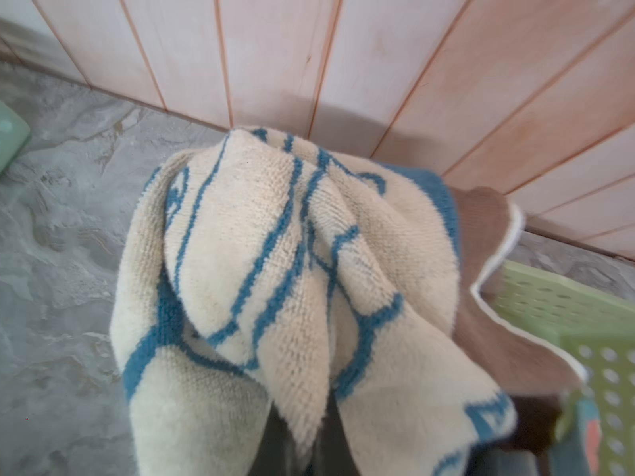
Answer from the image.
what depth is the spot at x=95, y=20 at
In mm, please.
187 millimetres
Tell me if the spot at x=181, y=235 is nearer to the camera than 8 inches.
yep
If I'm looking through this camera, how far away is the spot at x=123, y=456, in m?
0.182 metres
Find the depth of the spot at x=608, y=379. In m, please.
0.229 metres
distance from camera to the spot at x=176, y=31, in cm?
18.3 centimetres
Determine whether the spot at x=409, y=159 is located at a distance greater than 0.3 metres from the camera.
nope
